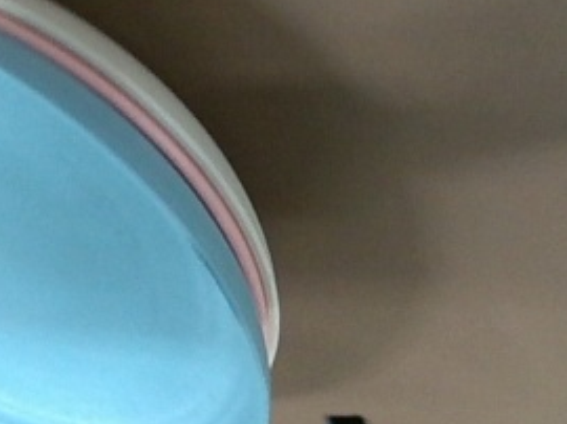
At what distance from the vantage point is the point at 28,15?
6.49 inches

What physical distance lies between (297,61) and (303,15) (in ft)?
0.042

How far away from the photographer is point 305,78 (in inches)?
7.67

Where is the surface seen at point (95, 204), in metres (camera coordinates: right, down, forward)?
(-0.050, -0.002, 0.214)

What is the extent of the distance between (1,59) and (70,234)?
0.082 meters

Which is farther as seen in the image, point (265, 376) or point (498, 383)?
point (498, 383)

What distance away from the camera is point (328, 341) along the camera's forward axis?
0.873ft

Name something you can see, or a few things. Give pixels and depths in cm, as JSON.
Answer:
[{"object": "beige plate", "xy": [223, 189], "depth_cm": 18.3}]

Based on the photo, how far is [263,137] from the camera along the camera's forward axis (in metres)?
0.211

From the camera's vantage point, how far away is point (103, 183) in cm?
20.6

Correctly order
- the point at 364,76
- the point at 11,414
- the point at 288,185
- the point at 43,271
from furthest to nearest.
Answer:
the point at 11,414 → the point at 43,271 → the point at 288,185 → the point at 364,76

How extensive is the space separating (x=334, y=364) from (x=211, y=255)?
0.117 meters

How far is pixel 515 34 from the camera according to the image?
0.571 feet

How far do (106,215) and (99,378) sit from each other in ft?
0.261

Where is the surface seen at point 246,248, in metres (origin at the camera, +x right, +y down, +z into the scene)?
(-0.009, 0.008, 0.191)

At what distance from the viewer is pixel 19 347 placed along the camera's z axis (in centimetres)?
27.7

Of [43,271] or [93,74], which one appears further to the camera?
[43,271]

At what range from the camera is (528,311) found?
0.233 meters
